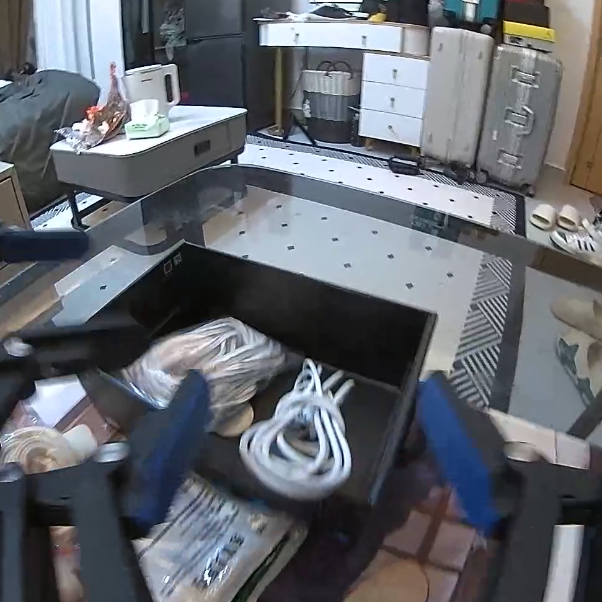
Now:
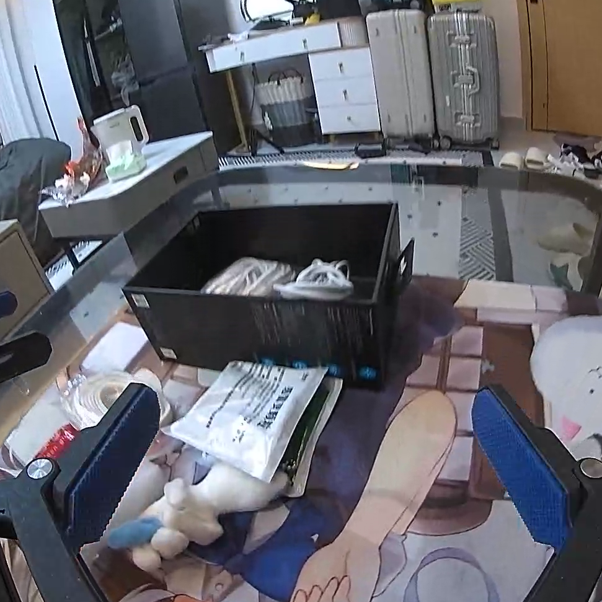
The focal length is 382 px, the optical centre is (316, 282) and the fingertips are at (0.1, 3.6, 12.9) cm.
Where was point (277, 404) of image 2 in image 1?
[220, 558]
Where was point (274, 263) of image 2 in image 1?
[262, 336]
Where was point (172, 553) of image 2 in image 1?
out of view
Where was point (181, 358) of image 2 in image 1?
[125, 432]
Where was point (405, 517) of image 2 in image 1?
out of view
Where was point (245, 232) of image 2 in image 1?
[236, 287]
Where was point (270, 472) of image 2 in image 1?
out of view
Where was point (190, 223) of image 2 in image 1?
[170, 258]
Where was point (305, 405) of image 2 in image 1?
[252, 570]
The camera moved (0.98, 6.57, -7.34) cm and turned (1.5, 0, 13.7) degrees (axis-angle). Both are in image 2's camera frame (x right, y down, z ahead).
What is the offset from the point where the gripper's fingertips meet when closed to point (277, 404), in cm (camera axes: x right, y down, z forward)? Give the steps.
Same point in image 1: (220, 558)
Lens distortion: too large to triangulate
Depth by eye ≈ 20.1 cm
Right of the camera ≈ -2.2 cm
Down from the camera ≈ 6.7 cm
From the fingertips = (right, down, depth) − fingertips = (-2.2, 6.7, 20.1) − (0.1, 3.6, 12.9) = (-2.3, 3.1, 7.2) cm
Between the fingers? no
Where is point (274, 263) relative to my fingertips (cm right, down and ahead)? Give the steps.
Same point in image 1: (262, 336)
Lens distortion: small
Corrected for the turn = (262, 336) rotated by (-1.5, 0, -13.7) degrees = (277, 357)
Parallax in y = 357 − 263 = 94 px
Pixels from centre = 357 − 282 = 75 px
Depth = (focal length × move down − pixels from centre × move ahead) / parallax = (382 × 6.57 − 75 × (-7.34)) / 94 = (2509.74 − (-550.5)) / 94 = 3060.24 / 94 = 32.6 cm
Right of the camera = (x − centre x) × depth / focal length = (274 − 316) × 32.6 / 382 = -3.6 cm
Down from the camera = (y − centre y) × depth / focal length = (263 − 282) × 32.6 / 382 = -1.6 cm
From the fingertips = (right, down, depth) − fingertips = (-3.6, -1.6, 32.6) − (0.1, 3.6, 12.9) = (-3.7, -5.2, 19.7) cm
Between the fingers? no
